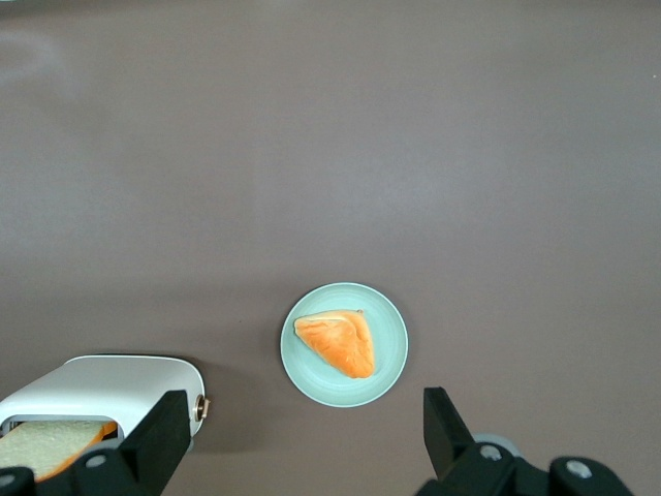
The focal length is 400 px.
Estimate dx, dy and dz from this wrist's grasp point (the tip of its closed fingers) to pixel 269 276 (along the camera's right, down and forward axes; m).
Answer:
(-0.096, -0.010, 0.485)

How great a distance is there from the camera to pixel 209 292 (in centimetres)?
63.8

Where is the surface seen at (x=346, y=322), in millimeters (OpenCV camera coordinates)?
(18, 115, 621)

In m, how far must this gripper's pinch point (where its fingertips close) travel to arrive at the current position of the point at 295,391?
0.53

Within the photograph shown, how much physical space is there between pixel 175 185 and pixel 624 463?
0.89 m

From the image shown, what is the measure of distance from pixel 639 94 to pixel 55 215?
961 mm

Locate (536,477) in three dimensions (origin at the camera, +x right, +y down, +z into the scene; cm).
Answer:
(4.8, 5.4, 9.3)

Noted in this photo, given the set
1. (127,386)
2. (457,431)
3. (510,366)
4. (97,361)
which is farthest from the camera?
(510,366)

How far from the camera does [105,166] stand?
0.62 meters

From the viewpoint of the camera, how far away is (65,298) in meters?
0.63

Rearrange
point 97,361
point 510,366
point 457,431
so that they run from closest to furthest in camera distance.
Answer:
point 457,431
point 97,361
point 510,366

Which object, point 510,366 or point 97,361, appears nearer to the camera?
point 97,361

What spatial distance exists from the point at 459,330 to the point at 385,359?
131 millimetres

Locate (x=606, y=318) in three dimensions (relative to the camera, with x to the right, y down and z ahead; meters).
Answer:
(0.457, 0.117, 0.663)

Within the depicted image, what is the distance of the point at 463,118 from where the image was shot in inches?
25.03

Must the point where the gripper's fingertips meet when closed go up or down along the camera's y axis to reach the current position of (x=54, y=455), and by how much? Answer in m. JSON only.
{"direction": "down", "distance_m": 0.182}

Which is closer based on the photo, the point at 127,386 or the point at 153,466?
the point at 153,466

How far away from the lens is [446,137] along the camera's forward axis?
0.64 meters

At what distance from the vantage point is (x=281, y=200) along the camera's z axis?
63.4cm

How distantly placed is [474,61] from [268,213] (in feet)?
1.34

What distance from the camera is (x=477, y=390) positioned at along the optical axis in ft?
2.17

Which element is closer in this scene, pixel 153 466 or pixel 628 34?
pixel 153 466

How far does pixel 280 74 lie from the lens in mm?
623

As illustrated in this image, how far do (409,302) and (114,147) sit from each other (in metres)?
0.53

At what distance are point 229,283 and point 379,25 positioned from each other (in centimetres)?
47.3

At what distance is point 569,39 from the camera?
2.083ft

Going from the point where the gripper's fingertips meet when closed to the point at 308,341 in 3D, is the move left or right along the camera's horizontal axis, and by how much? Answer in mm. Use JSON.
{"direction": "left", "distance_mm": 32}
